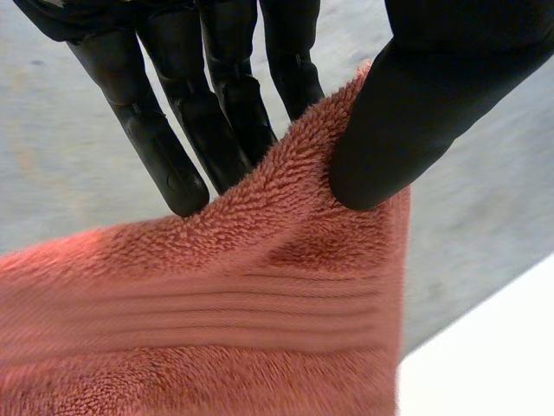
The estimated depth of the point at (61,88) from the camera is 56 centimetres.
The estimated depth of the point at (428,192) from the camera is 69 centimetres.
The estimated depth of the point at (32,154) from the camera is 54 centimetres.
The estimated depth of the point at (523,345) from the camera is 49 centimetres.
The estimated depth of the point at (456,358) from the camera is 54 centimetres.
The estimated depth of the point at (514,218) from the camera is 73 centimetres.
